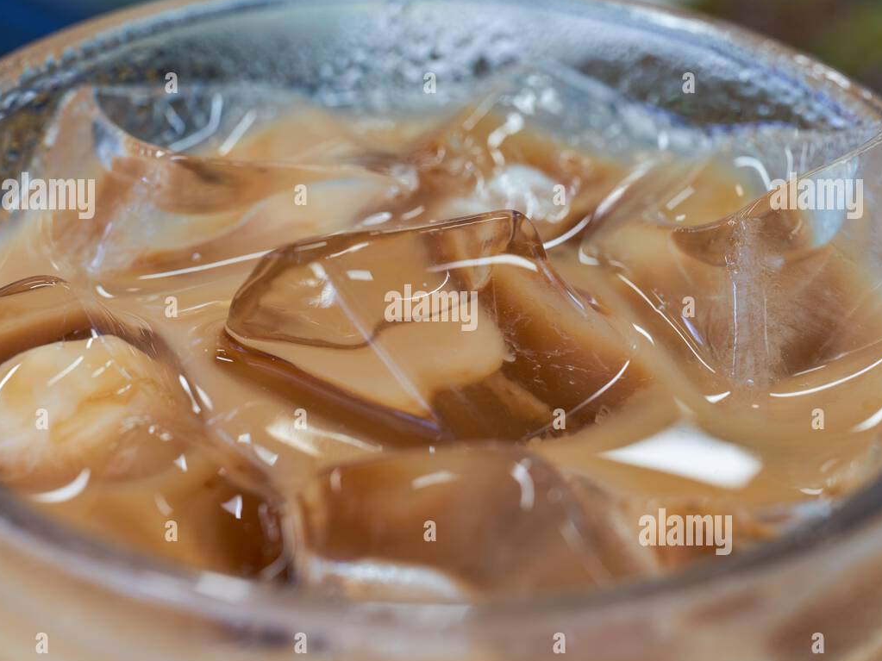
What's the distance to the ice cube at (434, 332) from the camera position? Use m.
0.131 m
Measure longest side of the ice cube at (434, 332). Use m.
0.029 m
